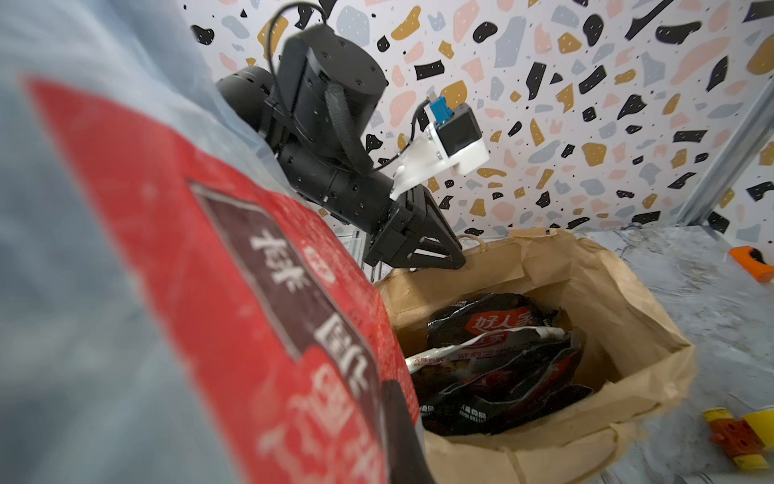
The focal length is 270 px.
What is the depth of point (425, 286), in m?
0.302
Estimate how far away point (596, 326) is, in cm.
28.6
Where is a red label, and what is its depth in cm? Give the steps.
Location: (487, 321)
Endpoints: (465, 325), (531, 314)
Apparent size = sqrt((531 - 465)^2 + (325 - 314)^2) = 67 px
True size: about 7.4 cm
Depth = focal length * true size / apparent size = 270 * 7.4 / 67 = 29.8 cm
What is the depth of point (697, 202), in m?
0.599
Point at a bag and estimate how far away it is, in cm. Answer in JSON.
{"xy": [541, 263], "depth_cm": 29.9}
